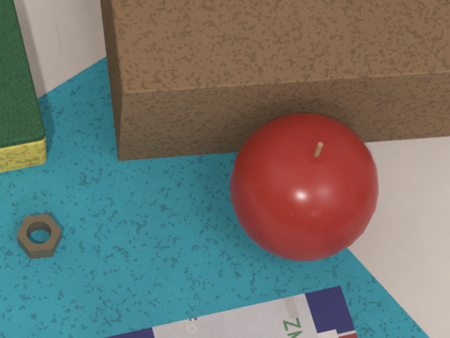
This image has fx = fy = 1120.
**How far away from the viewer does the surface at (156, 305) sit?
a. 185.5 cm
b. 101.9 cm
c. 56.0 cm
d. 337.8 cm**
c. 56.0 cm

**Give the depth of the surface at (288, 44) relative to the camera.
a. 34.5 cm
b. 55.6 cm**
b. 55.6 cm

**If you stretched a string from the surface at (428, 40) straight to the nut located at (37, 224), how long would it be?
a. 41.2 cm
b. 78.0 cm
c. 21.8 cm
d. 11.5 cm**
c. 21.8 cm

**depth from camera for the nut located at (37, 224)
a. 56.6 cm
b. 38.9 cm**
a. 56.6 cm

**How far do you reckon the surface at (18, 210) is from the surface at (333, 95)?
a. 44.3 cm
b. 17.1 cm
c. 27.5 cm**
b. 17.1 cm

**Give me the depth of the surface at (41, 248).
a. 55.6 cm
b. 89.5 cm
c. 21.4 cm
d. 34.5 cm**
a. 55.6 cm

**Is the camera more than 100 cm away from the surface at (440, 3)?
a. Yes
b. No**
b. No

